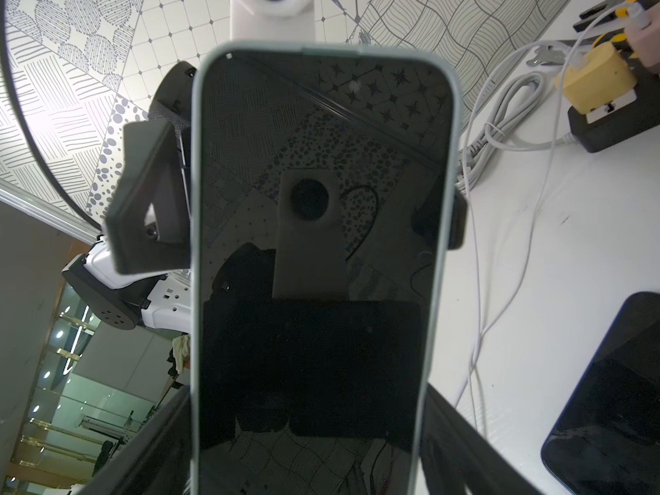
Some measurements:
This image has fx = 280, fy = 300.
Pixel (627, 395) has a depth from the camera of 0.218 meters.
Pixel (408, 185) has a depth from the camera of 0.084 meters.
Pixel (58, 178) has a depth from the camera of 0.589 meters.
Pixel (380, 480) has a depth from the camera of 0.095 meters.
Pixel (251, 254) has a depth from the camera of 0.081 meters.
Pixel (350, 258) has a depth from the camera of 0.086 meters.
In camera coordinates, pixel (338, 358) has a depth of 0.089 meters.
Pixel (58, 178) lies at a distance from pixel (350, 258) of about 0.836 meters.
